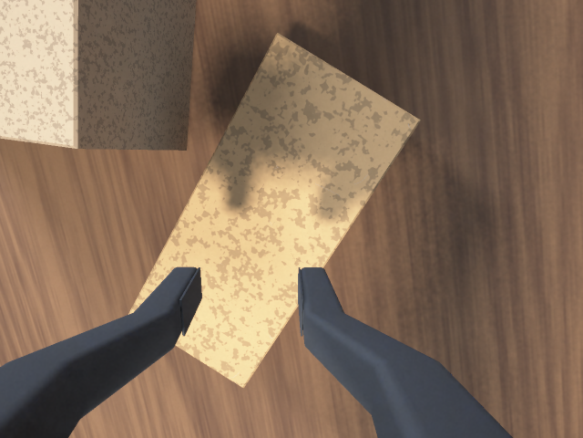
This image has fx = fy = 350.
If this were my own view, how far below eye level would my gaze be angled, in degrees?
77
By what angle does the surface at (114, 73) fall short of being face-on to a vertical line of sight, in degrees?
90
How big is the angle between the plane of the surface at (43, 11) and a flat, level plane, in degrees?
0
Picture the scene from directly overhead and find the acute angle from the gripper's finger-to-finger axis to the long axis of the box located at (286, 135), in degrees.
60
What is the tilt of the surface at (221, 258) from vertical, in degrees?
90
